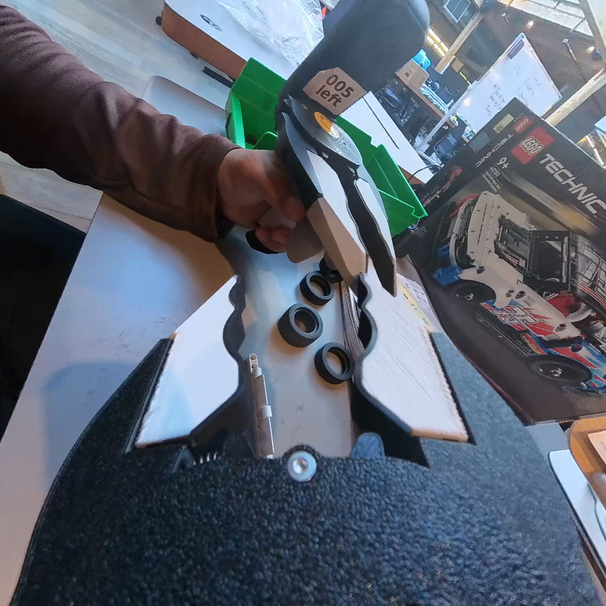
- point-to-point distance the long white lego beam at <261, 407>–the lego box at <526, 261>: 16 inches
- point-to-point distance pixel <578, 198>–pixel <295, 194>: 15 inches
- point-to-point distance the green bin at <388, 182>–pixel <409, 305>: 10 inches
- point-to-point distance pixel <569, 490>–pixel <363, 206>: 21 inches
- point-to-point distance pixel <402, 272>–pixel <434, 3>: 270 inches
- how much farther pixel <409, 305> is than the long white lego beam at <261, 407>: 8 inches
